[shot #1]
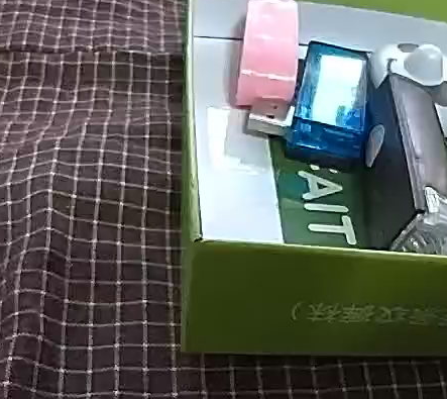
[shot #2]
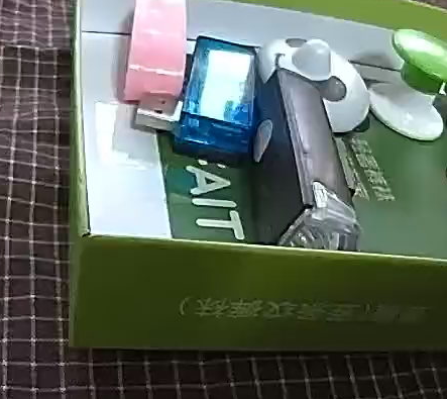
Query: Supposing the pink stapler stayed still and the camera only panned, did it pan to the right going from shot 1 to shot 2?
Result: yes
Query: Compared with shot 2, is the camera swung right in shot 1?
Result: no
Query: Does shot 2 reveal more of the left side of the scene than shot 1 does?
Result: no
